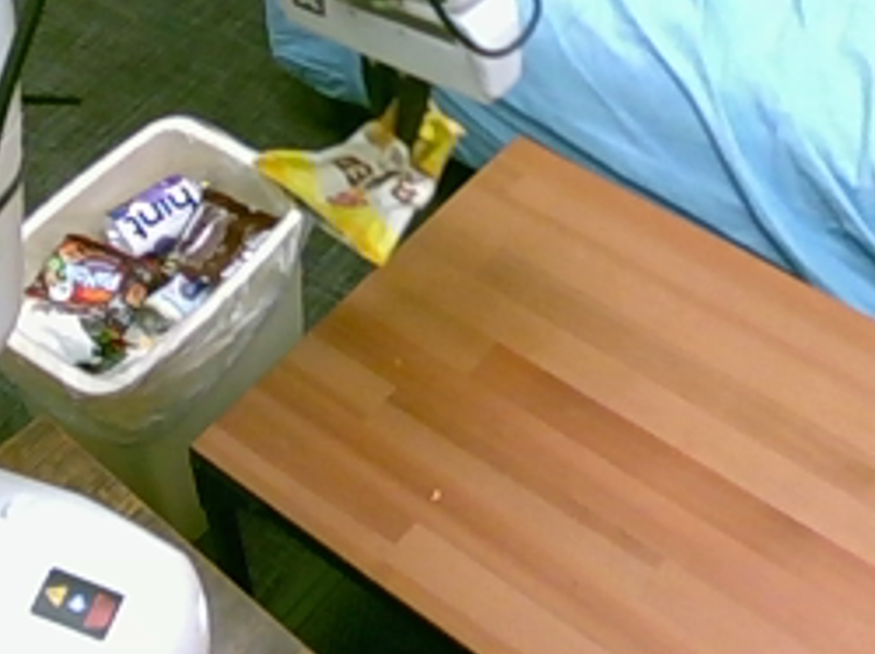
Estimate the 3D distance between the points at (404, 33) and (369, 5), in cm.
3.5
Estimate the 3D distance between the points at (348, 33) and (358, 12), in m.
0.026
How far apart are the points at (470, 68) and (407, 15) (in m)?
0.061
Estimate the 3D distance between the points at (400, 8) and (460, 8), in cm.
6.4
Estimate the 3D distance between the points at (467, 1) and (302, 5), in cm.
17.0
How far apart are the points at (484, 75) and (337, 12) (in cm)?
13.6
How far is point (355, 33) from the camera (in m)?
1.012
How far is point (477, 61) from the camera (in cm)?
93.5
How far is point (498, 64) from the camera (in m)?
0.946
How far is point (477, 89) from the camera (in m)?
0.955
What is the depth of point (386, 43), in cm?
99.5
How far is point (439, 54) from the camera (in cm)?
96.3
